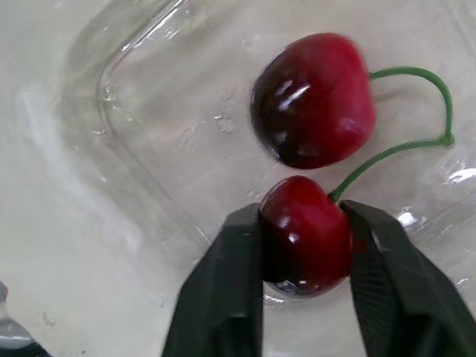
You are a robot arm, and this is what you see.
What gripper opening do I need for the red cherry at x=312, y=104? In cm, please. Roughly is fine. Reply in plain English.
For the red cherry at x=312, y=104, the width is 3 centimeters.
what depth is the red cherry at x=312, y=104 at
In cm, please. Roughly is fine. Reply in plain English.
The depth of the red cherry at x=312, y=104 is 8 centimeters.
